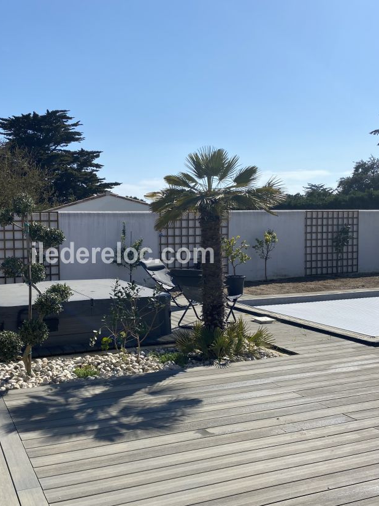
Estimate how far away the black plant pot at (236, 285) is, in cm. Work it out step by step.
Edge pixels: (235, 274), (235, 296)
Real span ≈ 30.8 cm
Apparent span = 296 − 274 = 22 px
Focal length ≈ 490 px
Distance = focal length × real span / apparent span = 490 × 30.8 / 22 = 686.0 cm
